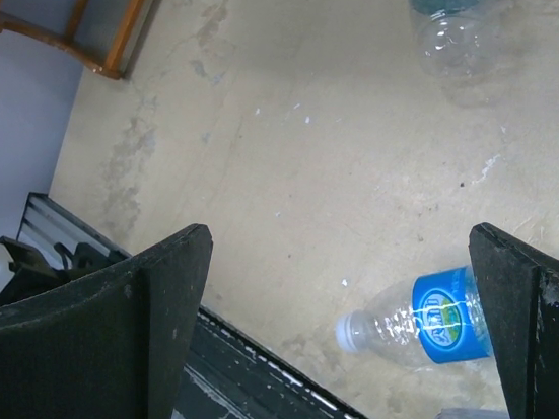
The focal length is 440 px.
how far do the fingers have to go forward to get to the bottle at column 420, row 327
Report lengths in inches. No need to be exact.

1 inch

How far left/right must the TCP travel to sit in line with the bottle at column 420, row 327 in inches? No need to be exact.

Right 2 inches

